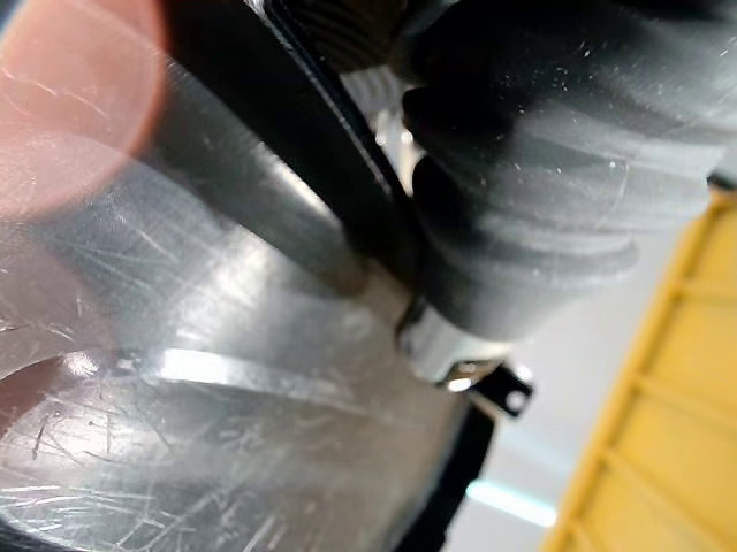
Along the optical axis, what's the offset from point (2, 130) to point (124, 181)? I need it in inches. Roughly 0.8 inches
What's nearer the camera in this picture, point (297, 523) or point (259, 119)? Point (259, 119)
Estimate depth: point (261, 189). I need it in inches. Roughly 3.4 inches
If I'm looking through this camera, how far away is point (641, 102)? I need it in inches. Roughly 2.1 inches
Give an estimate of the distance between point (297, 523) and point (259, 119). I need it in inches. Roughly 5.0 inches
